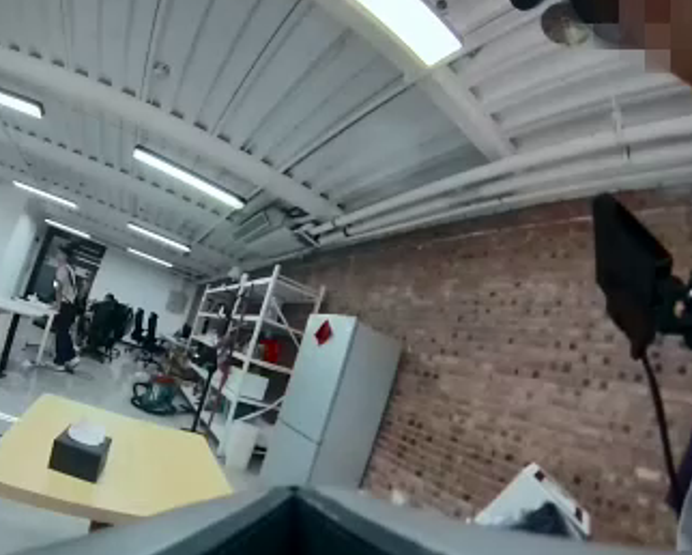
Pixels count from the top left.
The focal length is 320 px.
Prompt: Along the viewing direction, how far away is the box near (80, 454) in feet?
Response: roughly 1.5 feet

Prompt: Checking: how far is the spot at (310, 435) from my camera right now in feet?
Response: roughly 6.3 feet

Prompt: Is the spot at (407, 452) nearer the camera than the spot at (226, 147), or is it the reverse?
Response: the spot at (407, 452)

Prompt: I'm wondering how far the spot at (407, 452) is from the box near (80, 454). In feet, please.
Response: roughly 6.6 feet

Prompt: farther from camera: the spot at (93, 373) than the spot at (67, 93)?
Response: yes

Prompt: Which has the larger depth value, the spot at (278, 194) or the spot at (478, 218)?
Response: the spot at (278, 194)

